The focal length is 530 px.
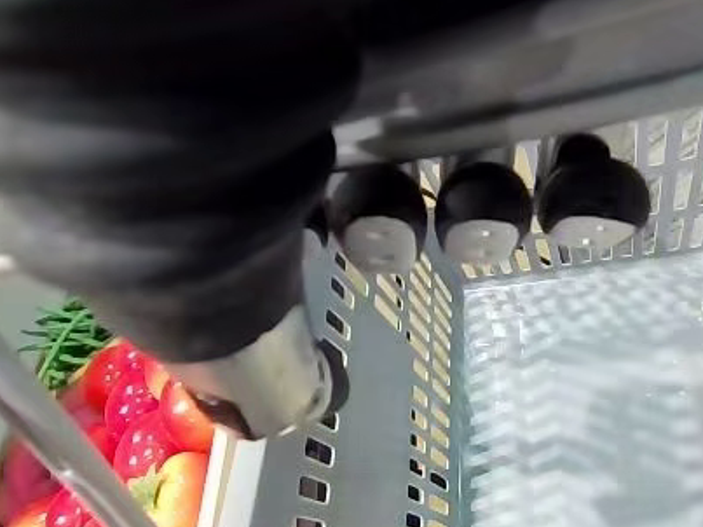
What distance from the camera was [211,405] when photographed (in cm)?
9.0

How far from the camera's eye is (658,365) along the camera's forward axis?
0.316 m

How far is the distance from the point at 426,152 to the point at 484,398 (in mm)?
290

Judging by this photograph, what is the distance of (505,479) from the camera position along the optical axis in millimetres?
315

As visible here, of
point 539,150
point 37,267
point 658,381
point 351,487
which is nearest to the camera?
point 37,267

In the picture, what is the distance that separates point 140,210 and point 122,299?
0.047 ft

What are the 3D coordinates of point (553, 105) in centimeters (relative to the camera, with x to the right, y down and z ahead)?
(3.0, -2.3, 7.7)

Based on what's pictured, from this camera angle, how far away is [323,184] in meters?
0.069

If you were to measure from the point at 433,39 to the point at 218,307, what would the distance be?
0.154 feet

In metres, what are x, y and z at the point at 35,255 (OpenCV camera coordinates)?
(-0.036, -0.001, 0.063)

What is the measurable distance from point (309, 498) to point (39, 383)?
0.101 m

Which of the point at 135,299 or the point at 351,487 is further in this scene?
the point at 351,487

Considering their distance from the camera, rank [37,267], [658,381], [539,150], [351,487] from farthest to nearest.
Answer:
[658,381], [351,487], [539,150], [37,267]

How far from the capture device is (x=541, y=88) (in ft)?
0.247

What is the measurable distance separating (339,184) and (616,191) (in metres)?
0.051

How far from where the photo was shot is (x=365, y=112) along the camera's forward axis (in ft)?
0.271

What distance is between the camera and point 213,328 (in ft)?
0.240

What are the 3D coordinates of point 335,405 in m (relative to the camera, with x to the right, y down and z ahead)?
(-0.004, 0.033, 0.122)

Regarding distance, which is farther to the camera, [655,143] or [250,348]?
[655,143]

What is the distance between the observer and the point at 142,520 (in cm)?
14.2

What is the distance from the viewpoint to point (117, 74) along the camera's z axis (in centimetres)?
4.8

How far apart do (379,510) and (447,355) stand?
145mm

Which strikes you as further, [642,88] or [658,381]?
[658,381]
